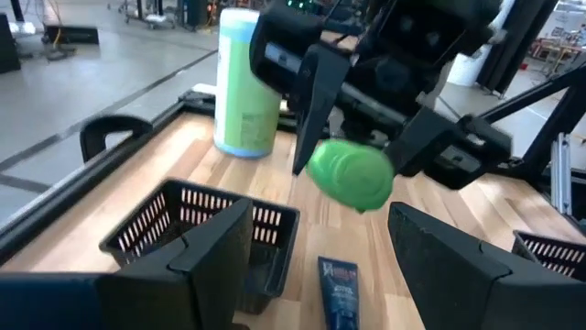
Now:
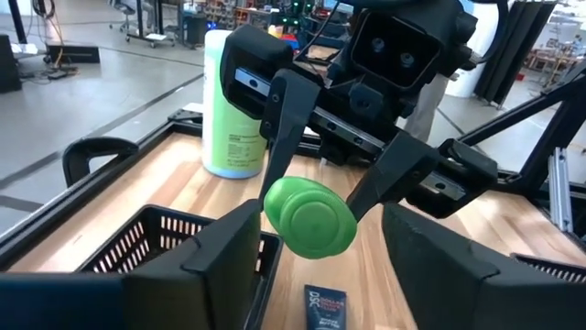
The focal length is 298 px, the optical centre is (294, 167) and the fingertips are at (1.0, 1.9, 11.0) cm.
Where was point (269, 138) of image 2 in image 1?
[297, 112]
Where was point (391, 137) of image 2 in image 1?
[414, 113]
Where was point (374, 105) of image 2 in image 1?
[400, 81]
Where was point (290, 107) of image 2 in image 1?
[322, 81]
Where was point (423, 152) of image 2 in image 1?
[444, 126]
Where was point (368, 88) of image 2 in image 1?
[394, 65]
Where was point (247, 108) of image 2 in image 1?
[276, 83]
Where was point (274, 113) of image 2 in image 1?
[305, 86]
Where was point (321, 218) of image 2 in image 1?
[369, 171]
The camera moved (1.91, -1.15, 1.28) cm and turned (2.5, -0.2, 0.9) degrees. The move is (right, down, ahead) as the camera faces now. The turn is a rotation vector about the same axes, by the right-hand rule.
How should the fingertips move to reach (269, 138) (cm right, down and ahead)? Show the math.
Match in image 1: (297, 112)
Lens distortion: small
Without the rotation = (297, 112) rotated by (-2.5, 0.2, -0.9) degrees = (297, 125)
Disparity in x = 297 − 269 = 28 px
Pixels from centre = 297 − 294 = 3 px
Depth = (focal length × move right − pixels from centre × move ahead) / disparity = (298 × 1.91 − 3 × 1.28) / 28 = (569.18 − 3.84) / 28 = 565.34 / 28 = 20.2 cm
Right of the camera = (x − centre x) × depth / focal length = (269 − 294) × 20.2 / 298 = -1.7 cm
Down from the camera = (y − centre y) × depth / focal length = (138 − 167) × 20.2 / 298 = -2.0 cm
From the fingertips = (right, down, depth) − fingertips = (-1.7, -2.0, 20.2) − (1.0, 1.9, 11.0) = (-2.7, -3.9, 9.2) cm
Would closing now pinch that exact spot? no
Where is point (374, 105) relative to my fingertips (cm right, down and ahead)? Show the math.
Match in image 1: (400, 81)
Lens distortion: small
Without the rotation = (400, 81) rotated by (-2.5, 0.2, -0.9) degrees = (399, 93)
Disparity in x = 399 − 374 = 25 px
Pixels from centre = 399 − 294 = 105 px
Depth = (focal length × move right − pixels from centre × move ahead) / disparity = (298 × 1.91 − 105 × 1.28) / 25 = (569.18 − 134.4) / 25 = 434.78 / 25 = 17.4 cm
Right of the camera = (x − centre x) × depth / focal length = (374 − 294) × 17.4 / 298 = 4.7 cm
Down from the camera = (y − centre y) × depth / focal length = (105 − 167) × 17.4 / 298 = -3.6 cm
From the fingertips = (right, down, depth) − fingertips = (4.7, -3.6, 17.4) − (1.0, 1.9, 11.0) = (3.7, -5.5, 6.4) cm
Would closing now pinch that exact spot? no
